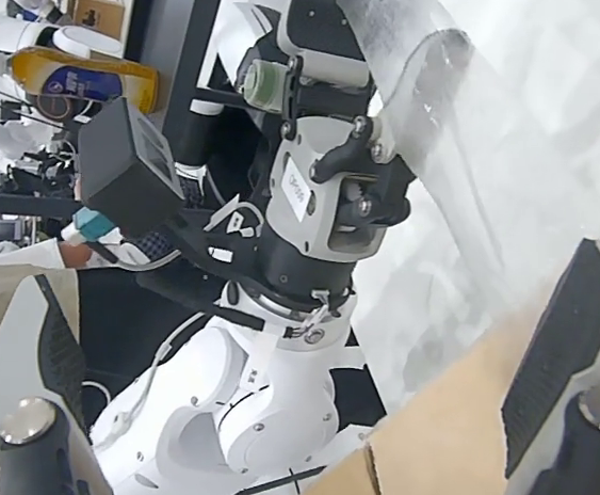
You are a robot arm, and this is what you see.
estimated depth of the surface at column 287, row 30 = 26 centimetres
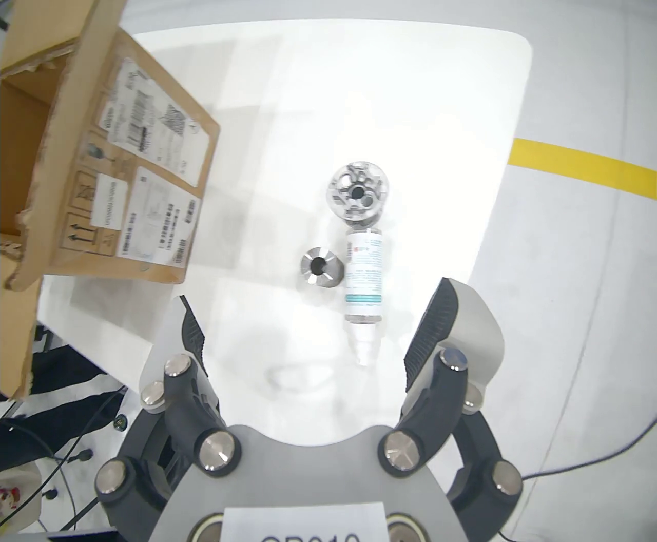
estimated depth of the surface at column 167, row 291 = 35 centimetres
